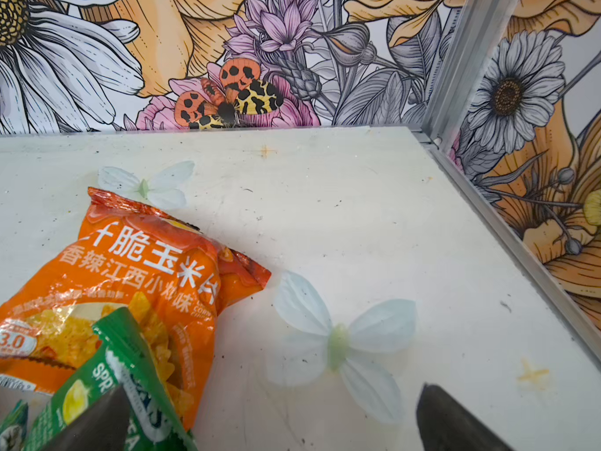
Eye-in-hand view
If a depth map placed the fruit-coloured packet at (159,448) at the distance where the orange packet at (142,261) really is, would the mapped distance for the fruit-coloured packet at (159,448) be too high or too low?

Too high

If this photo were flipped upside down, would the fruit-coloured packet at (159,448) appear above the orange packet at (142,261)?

Yes

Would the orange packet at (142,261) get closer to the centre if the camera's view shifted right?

No

